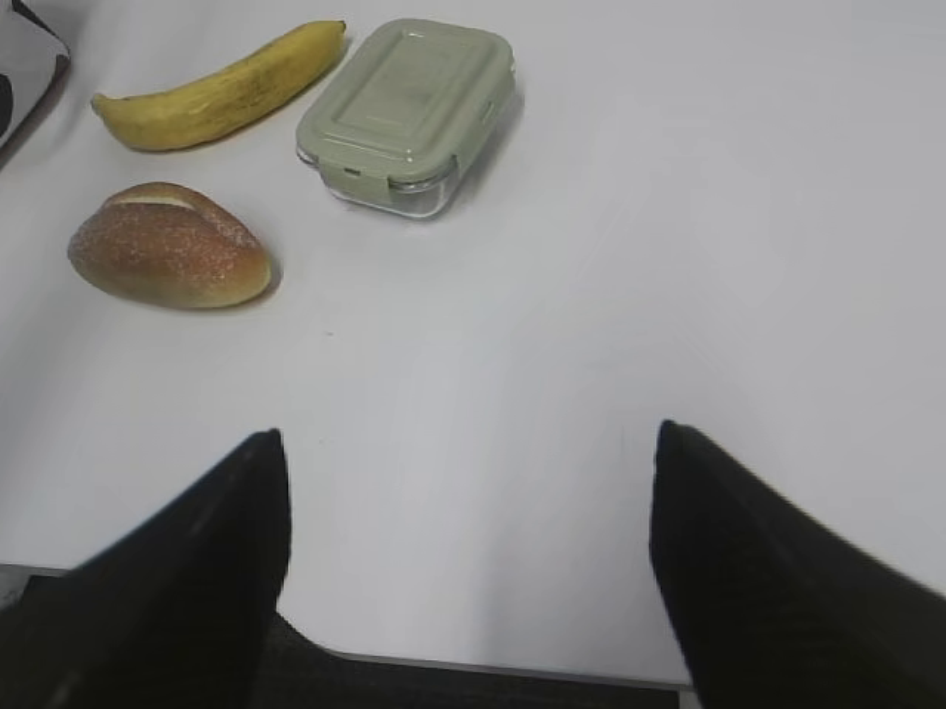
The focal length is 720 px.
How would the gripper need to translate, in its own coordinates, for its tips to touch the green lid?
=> Left by 23 millimeters; up by 19 millimeters; forward by 355 millimeters.
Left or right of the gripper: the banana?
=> Left.
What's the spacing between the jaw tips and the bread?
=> 322 millimeters.
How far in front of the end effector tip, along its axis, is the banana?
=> 413 millimeters.
